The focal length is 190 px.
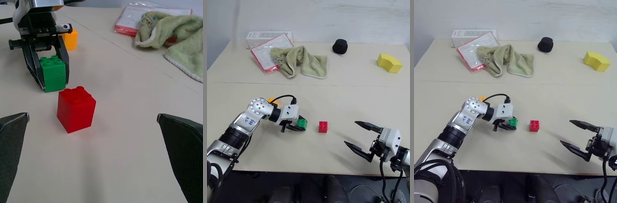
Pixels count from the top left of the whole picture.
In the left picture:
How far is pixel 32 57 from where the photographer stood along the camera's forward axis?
24.7cm

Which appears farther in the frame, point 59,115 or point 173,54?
point 173,54

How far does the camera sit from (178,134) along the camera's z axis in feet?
0.279

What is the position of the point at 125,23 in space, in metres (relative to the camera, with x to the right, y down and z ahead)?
(0.076, -0.247, 0.599)

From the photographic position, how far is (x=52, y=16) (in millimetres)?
254

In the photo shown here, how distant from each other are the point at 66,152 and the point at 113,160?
4.8cm

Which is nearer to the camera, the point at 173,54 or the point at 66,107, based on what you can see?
the point at 66,107

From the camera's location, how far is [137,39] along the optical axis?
502 mm

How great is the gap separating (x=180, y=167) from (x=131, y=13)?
2.134 ft

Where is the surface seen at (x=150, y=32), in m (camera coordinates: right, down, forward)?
(0.130, -0.187, 0.517)

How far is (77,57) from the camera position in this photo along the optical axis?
0.373 meters

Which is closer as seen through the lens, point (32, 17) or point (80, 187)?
point (80, 187)

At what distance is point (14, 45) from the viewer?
0.859 ft

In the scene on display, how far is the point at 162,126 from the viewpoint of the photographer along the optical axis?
0.101 m

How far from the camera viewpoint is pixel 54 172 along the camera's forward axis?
166 mm

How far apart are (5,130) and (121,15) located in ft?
2.170

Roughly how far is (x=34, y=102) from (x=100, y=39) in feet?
1.021
